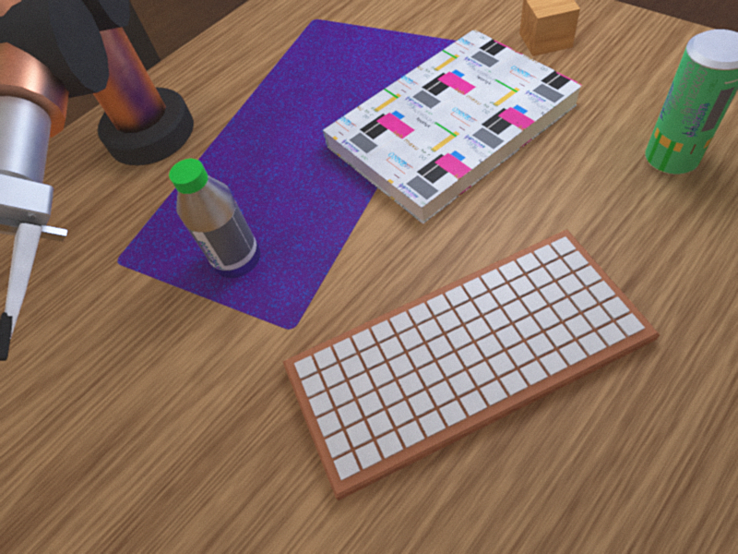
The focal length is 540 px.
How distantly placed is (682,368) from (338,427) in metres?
0.29

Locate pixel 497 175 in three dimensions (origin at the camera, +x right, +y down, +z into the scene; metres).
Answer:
(0.141, -0.111, 0.593)

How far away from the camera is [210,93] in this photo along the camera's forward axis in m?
0.74

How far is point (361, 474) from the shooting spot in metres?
0.43

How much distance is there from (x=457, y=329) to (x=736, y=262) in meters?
0.27

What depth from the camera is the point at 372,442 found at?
0.44 metres

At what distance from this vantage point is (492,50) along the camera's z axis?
667 millimetres

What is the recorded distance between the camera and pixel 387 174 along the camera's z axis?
1.895ft

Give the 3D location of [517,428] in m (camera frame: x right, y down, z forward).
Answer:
(0.122, 0.124, 0.443)

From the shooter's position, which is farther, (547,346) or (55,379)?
(55,379)

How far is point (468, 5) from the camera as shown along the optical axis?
0.77m

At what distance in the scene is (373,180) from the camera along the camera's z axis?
609mm

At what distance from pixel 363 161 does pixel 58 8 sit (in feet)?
1.00

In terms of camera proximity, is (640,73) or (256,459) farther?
(640,73)

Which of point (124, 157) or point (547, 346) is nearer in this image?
point (547, 346)

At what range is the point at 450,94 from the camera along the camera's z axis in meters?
0.63

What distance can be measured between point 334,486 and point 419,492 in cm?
6.7

